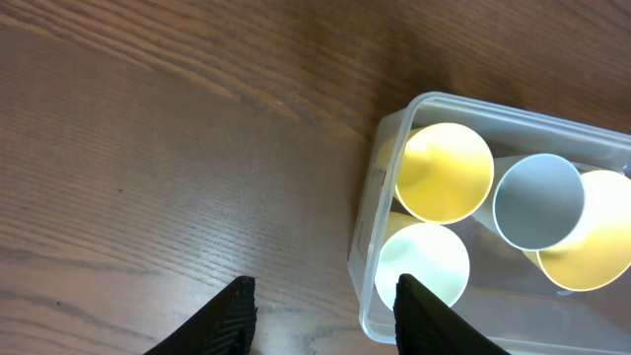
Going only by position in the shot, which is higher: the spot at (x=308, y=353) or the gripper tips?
The gripper tips
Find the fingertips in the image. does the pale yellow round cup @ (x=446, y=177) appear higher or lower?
Higher
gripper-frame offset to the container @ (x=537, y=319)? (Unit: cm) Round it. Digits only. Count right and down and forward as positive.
+26, +24, +19
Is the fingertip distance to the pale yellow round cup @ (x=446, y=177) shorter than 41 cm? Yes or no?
Yes
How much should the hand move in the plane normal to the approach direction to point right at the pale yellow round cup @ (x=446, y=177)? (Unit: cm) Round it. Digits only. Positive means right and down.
+11, +5
